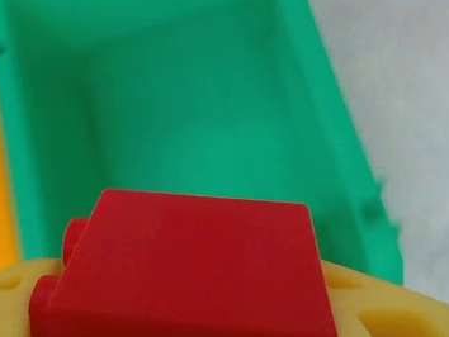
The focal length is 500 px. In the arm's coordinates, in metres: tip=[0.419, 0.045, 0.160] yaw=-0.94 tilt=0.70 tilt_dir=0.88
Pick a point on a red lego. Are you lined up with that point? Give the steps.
Red lego: pixel (185, 288)
Going straight down, the gripper lands at: (174, 287)
Offset right in the picture ≈ 0.009 m
Offset up in the picture ≈ 0.005 m
Picture right, in the arm's axes = (cos(yaw), sin(yaw)) = (cos(-0.94), sin(-0.94)) = (0.590, -0.808)
Picture up, in the arm's axes = (-sin(yaw), cos(yaw)) = (0.808, 0.590)
Move = offset right * picture right + offset up * picture up = 0.009 * (0.590, -0.808) + 0.005 * (0.808, 0.590) = (0.009, -0.004) m
Target = tip + move = (0.419, 0.045) + (0.009, -0.004) = (0.428, 0.041) m
Distance to move = sqrt(0.009^2 + (-0.004)^2) = 0.010 m
Lined up (within 0.02 m)? 0.010 < 0.02, so yes
